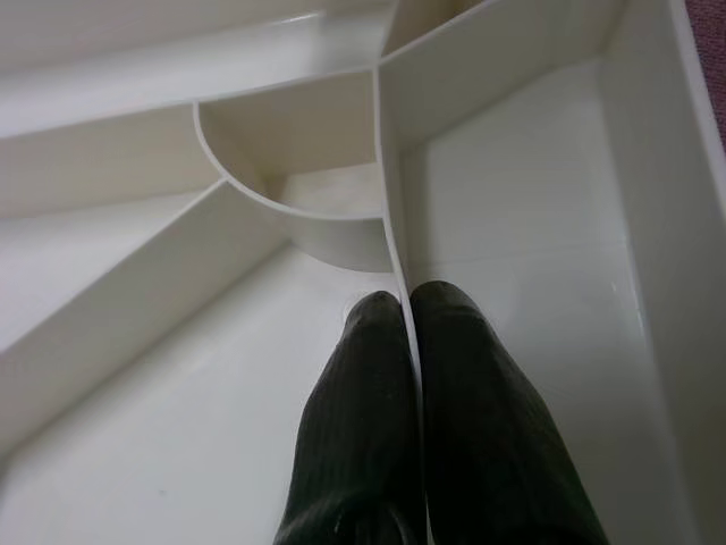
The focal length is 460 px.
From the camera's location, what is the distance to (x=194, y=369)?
141mm

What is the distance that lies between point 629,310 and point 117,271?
127 millimetres

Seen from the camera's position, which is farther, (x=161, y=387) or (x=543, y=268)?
(x=161, y=387)

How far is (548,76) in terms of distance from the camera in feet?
0.41

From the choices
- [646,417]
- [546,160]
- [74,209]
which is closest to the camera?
[646,417]

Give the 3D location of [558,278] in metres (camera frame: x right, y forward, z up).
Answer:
(0.046, 0.111, -0.002)

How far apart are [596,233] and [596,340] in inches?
1.04

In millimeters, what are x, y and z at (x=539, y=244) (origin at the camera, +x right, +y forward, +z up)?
(43, 114, 7)

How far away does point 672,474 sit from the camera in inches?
3.63

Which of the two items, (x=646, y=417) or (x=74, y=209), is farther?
(x=74, y=209)

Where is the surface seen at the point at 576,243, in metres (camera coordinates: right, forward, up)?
(0.052, 0.113, 0.007)

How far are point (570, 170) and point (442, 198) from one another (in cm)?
3.3

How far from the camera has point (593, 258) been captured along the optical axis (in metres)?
0.11

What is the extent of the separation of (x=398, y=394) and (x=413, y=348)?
11 mm

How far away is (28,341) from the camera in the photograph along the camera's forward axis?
0.404 ft

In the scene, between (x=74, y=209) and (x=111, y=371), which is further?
(x=74, y=209)

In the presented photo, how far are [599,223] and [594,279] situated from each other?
0.58 inches

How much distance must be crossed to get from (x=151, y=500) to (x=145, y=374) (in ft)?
0.12

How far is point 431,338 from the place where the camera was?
0.07 meters

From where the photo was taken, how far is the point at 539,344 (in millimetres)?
107

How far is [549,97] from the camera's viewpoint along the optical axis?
125 mm

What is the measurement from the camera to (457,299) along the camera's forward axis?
8.1 cm

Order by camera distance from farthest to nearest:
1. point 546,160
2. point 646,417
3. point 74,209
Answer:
1. point 74,209
2. point 546,160
3. point 646,417
